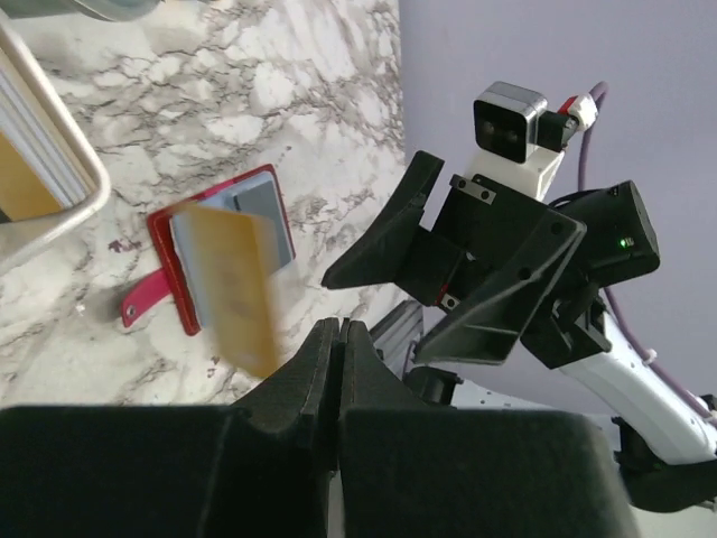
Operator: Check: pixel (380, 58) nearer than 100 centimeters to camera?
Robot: yes
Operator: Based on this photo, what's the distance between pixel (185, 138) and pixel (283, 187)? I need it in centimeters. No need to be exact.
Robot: 14 centimeters
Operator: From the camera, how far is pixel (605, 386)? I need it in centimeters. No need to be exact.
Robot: 41 centimeters
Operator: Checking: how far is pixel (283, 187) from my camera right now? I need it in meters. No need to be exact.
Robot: 0.47 meters
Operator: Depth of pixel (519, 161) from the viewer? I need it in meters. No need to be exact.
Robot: 0.30 meters
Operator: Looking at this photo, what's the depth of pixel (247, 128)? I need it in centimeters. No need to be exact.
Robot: 41 centimeters
